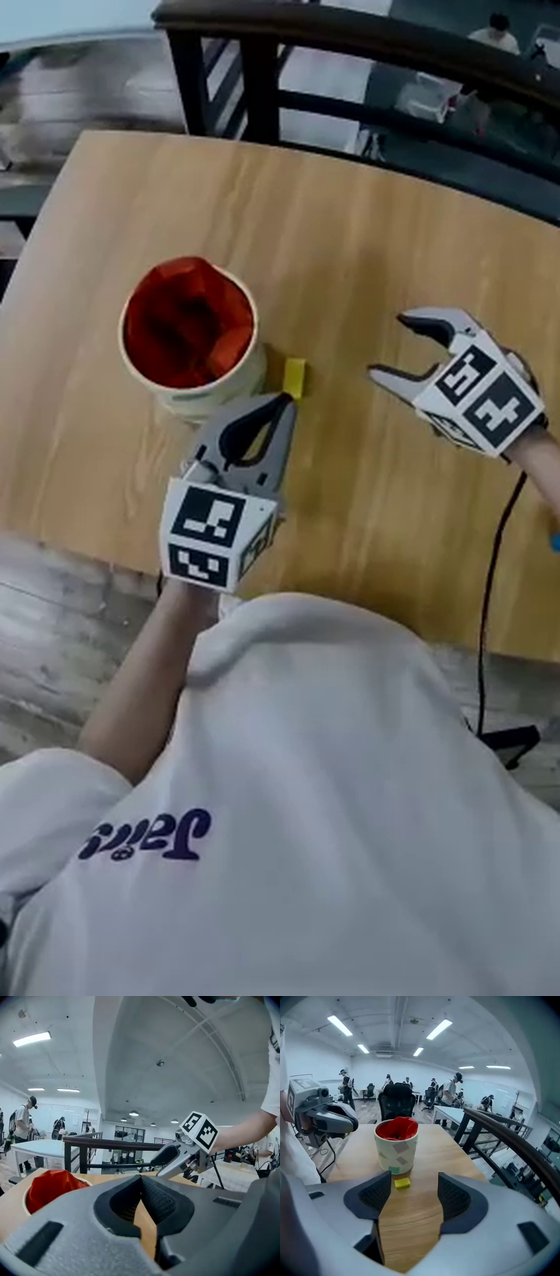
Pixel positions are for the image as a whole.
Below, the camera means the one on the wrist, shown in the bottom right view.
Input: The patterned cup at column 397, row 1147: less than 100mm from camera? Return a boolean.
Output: false
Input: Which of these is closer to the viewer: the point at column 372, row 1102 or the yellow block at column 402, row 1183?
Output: the yellow block at column 402, row 1183
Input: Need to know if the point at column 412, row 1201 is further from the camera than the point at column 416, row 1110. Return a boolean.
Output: false
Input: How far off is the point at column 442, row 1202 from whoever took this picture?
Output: around 76mm
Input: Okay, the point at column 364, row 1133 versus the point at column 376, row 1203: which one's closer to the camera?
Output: the point at column 376, row 1203
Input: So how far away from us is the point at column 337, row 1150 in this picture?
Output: around 1185mm
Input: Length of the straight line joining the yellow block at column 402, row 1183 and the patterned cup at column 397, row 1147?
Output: around 167mm
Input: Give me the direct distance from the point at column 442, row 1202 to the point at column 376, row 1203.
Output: around 68mm
